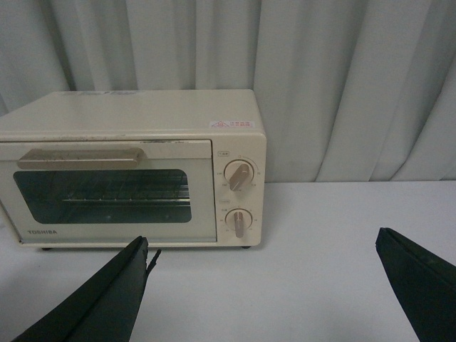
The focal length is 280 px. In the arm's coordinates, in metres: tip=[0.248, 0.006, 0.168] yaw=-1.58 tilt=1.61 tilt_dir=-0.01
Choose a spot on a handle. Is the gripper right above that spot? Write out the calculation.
Handle: at (38, 159)
Going straight down, the gripper lands: below the image
Error right in the image ~ -0.218 m
Error up in the image ~ 0.199 m
Image right, in the arm's axes = (cos(yaw), sin(yaw)) = (cos(-1.58), sin(-1.58)) = (-0.009, -1.000)
Image up, in the arm's axes = (-sin(yaw), cos(yaw)) = (1.000, -0.009)
Move = error right * image right + error up * image up = -0.218 * (-0.009, -1.000) + 0.199 * (1.000, -0.009) = (0.201, 0.216) m
Goal = tip + move = (0.248, 0.006) + (0.201, 0.216) = (0.449, 0.222) m
Distance to move = sqrt(0.201**2 + 0.216**2) = 0.295 m
Lined up (within 0.02 m)? 0.295 >= 0.02, so no
